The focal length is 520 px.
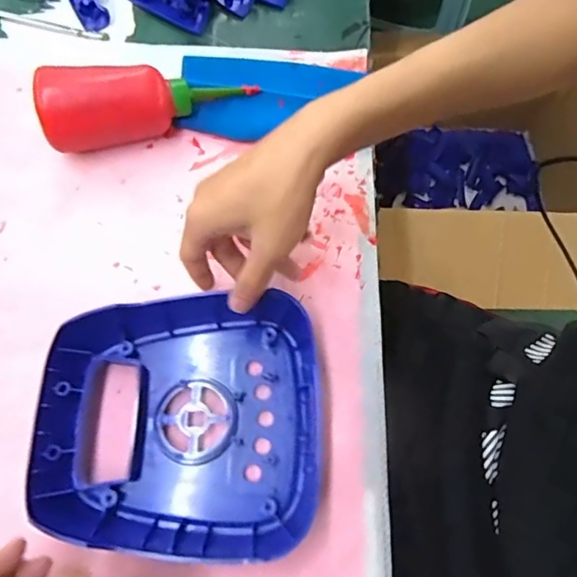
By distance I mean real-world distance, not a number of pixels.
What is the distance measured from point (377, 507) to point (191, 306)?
0.616ft

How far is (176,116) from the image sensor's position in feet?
1.46

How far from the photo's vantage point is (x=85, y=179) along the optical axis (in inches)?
17.35

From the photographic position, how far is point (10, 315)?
0.40 meters

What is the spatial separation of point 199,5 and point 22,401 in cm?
38.1

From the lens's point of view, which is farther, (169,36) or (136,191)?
(169,36)

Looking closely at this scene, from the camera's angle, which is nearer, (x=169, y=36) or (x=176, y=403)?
(x=176, y=403)

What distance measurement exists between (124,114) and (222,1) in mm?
180

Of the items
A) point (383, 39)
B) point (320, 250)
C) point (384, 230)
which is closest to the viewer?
point (320, 250)

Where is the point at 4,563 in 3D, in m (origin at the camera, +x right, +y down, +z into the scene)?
(-0.145, 0.141, 0.281)

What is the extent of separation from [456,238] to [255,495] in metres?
0.69

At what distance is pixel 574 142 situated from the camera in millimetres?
1176

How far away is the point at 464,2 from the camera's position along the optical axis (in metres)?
1.30

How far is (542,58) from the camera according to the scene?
31.3 centimetres

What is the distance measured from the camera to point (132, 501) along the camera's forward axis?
0.35 meters

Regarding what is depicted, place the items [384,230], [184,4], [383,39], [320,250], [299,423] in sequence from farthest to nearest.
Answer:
1. [383,39]
2. [384,230]
3. [184,4]
4. [320,250]
5. [299,423]

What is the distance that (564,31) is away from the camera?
0.30 m

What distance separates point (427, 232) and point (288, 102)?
52.1 centimetres

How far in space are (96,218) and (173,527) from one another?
0.792 feet

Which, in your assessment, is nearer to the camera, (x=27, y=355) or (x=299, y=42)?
(x=27, y=355)

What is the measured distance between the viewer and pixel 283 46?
0.50 m

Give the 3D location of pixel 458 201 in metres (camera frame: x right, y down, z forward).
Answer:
(0.409, -0.209, 1.223)

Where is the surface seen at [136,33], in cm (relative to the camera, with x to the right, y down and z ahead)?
(-14.6, -24.7, 50.6)
